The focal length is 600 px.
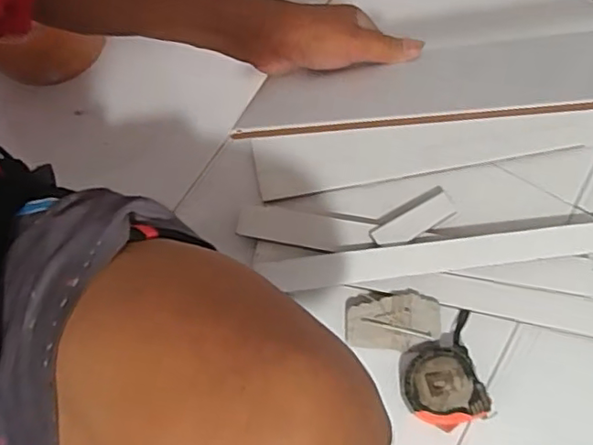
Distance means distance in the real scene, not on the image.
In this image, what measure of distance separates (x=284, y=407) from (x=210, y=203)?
1.427 ft

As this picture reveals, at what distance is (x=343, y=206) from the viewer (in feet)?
2.288

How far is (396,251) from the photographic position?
2.156 ft

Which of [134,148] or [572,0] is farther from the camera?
[572,0]

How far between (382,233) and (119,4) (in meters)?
0.370

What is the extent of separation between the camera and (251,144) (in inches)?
28.81

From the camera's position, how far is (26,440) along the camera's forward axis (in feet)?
1.277

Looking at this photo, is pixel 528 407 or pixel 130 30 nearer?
pixel 130 30

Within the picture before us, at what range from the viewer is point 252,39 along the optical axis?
48.5cm

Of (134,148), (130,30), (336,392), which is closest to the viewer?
(336,392)

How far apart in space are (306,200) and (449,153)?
0.189 meters

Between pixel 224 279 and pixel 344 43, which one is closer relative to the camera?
pixel 224 279

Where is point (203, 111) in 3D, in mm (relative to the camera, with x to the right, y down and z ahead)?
(-119, -143, 769)

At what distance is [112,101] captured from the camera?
2.548ft

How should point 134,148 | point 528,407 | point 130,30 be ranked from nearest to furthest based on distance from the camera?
1. point 130,30
2. point 528,407
3. point 134,148

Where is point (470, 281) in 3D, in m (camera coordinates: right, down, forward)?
(0.193, 0.066, 0.665)

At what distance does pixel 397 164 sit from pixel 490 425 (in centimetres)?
31.1

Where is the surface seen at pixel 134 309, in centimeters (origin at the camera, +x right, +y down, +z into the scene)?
(-8.9, 4.8, 33.0)

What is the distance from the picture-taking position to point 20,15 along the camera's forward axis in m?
0.358

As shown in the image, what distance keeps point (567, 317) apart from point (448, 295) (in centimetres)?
13.1

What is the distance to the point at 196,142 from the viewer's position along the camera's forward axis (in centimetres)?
74.0

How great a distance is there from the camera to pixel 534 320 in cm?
65.9

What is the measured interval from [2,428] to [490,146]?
0.598 m
